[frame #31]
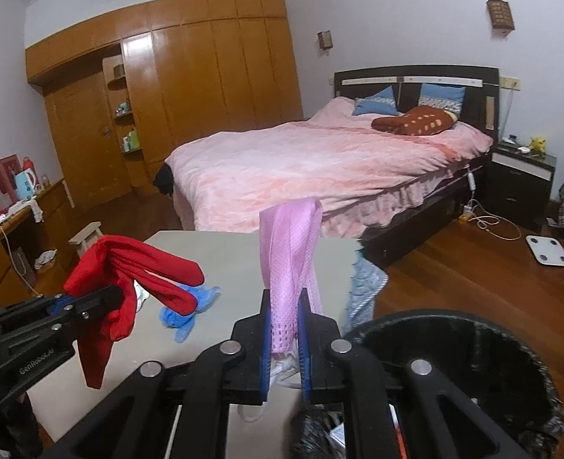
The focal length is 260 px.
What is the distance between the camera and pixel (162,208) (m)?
about 2.54 metres
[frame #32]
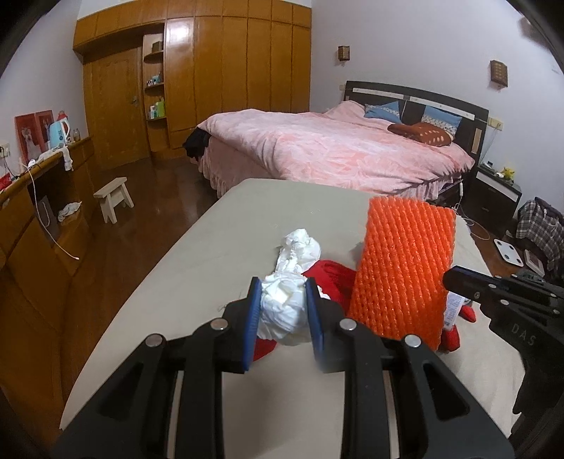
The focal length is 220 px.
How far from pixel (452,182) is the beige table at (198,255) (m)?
about 1.65 metres
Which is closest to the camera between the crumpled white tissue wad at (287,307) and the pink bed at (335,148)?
the crumpled white tissue wad
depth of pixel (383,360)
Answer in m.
about 0.06 metres
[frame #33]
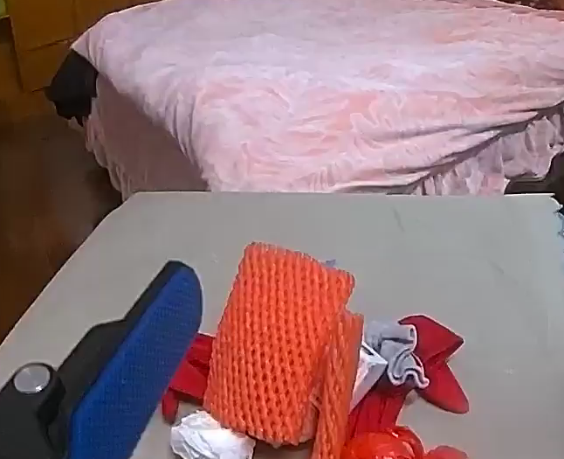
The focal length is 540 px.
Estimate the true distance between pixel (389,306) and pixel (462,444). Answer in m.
about 0.17 metres
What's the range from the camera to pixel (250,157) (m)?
about 0.84 metres
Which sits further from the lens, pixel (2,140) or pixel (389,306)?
pixel (2,140)
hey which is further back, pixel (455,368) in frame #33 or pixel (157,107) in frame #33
pixel (157,107) in frame #33
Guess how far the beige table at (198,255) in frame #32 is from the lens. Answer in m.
about 0.31 metres
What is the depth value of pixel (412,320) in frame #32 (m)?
about 0.15 metres
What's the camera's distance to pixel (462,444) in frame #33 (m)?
about 0.36 metres
